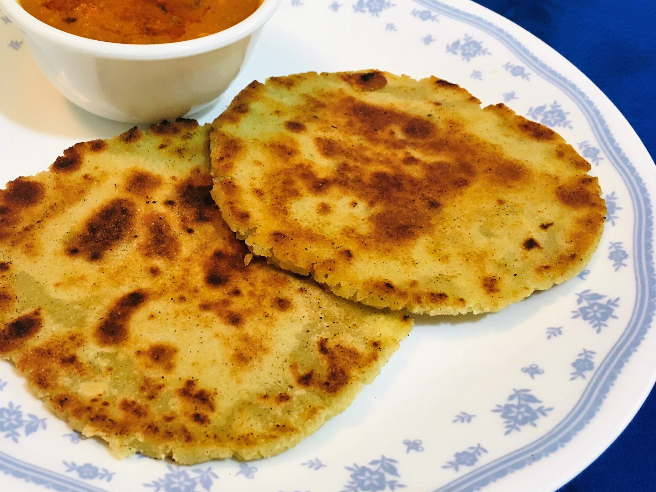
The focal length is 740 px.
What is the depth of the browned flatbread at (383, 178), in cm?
23.3
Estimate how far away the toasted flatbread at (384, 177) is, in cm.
23.3
